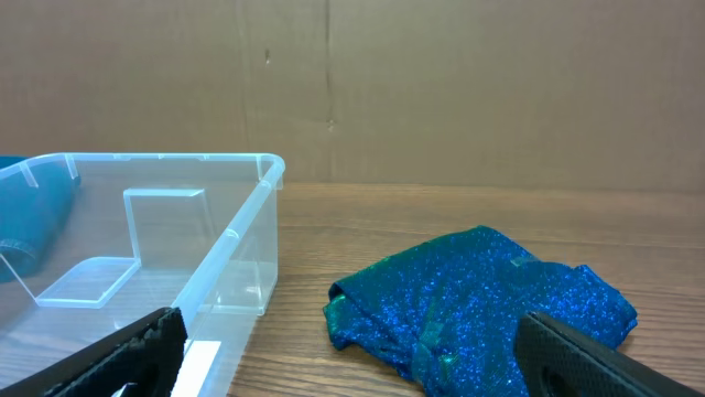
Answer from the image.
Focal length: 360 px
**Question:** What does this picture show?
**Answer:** A glittery blue-green cloth lies on a wooden surface beside a clear plastic bin, with two dark gripper fingers at the bottom edge and a brown panel behind.

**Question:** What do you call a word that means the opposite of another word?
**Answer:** It is called an antonym.

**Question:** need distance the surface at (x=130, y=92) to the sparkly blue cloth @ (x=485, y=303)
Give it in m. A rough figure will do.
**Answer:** 0.66 meters

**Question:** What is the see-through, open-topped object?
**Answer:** A clear plastic bin

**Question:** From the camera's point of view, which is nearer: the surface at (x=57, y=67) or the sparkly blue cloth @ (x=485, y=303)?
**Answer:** The sparkly blue cloth @ (x=485, y=303)

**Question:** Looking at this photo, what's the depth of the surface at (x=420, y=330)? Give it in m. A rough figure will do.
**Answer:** 0.29 meters

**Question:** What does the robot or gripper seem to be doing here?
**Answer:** It may be about to pick up the cloth, perhaps to put it in the bin.

